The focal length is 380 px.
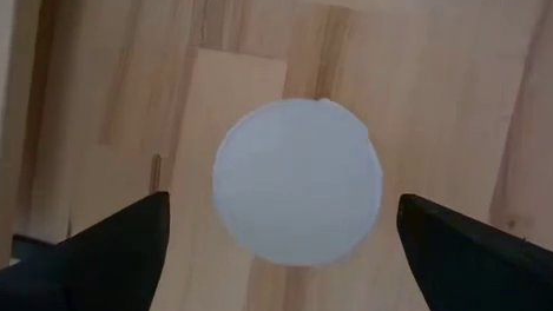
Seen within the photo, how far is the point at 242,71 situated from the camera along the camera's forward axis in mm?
166

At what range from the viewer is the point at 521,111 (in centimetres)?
15.8

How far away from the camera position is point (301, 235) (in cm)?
10.1

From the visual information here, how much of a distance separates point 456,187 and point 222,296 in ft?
0.375

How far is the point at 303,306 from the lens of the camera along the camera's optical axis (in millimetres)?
175

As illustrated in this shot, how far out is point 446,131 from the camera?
0.162 metres

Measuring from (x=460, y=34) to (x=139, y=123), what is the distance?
0.143m

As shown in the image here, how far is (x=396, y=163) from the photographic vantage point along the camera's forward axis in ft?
0.540

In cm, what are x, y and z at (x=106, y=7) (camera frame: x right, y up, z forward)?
(-7.8, 6.8, 16.8)

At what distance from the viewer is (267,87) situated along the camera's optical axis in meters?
0.166

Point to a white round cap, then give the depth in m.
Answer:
[298,180], 0.101 m

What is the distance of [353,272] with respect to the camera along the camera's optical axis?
171 mm

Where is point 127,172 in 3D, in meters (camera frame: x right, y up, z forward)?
(-0.070, -0.008, 0.175)

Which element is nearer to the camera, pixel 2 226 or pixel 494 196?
pixel 2 226

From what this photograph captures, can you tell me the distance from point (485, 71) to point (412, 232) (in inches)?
3.62

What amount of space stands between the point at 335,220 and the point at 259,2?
106mm

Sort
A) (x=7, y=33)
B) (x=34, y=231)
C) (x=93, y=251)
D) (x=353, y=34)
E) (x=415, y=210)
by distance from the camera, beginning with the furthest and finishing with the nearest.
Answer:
1. (x=34, y=231)
2. (x=353, y=34)
3. (x=7, y=33)
4. (x=415, y=210)
5. (x=93, y=251)
